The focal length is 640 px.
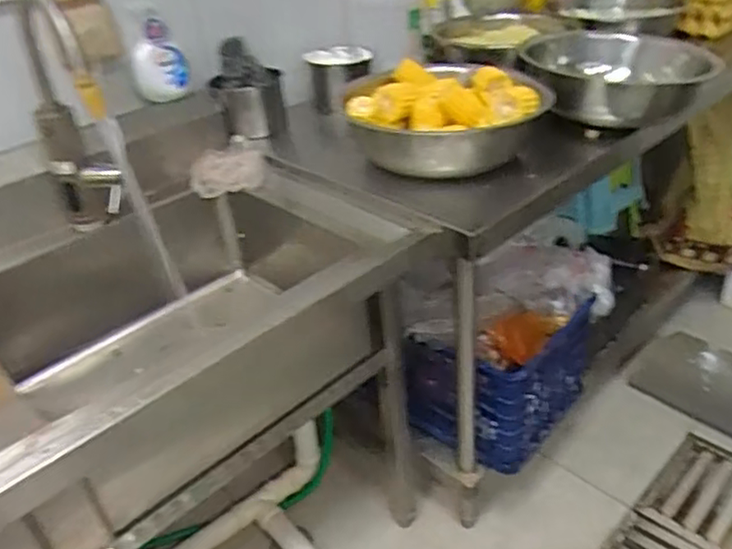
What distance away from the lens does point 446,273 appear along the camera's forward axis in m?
1.396

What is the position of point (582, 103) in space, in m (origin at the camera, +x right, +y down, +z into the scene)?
(0.385, -0.305, 1.127)

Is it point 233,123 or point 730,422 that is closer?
point 233,123

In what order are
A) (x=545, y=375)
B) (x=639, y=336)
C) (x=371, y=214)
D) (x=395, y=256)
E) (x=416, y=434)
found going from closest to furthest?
(x=395, y=256) → (x=371, y=214) → (x=545, y=375) → (x=416, y=434) → (x=639, y=336)

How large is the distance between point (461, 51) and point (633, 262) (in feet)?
2.119

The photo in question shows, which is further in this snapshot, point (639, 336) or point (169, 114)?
point (639, 336)

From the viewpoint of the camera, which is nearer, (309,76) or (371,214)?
(371,214)

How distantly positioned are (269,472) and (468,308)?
2.563 feet

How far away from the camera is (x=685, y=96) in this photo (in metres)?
1.078

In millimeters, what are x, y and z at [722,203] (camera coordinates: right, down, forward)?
(935, -186, 1638)

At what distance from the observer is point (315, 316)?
4.095 ft

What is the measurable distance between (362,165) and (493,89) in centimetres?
29.3

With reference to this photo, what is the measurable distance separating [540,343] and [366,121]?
60.4cm

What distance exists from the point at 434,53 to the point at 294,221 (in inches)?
26.63

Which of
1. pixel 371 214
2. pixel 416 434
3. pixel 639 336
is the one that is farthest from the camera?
pixel 639 336

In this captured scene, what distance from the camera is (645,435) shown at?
5.031 ft

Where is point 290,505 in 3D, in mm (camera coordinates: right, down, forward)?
(-172, 529, 1486)

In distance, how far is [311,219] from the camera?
3.768 ft

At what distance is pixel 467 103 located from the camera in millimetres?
1171

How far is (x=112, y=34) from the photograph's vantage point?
1.154 metres

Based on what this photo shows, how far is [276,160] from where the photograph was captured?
4.070 feet

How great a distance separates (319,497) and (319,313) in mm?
514

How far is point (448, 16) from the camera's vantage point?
1538 mm
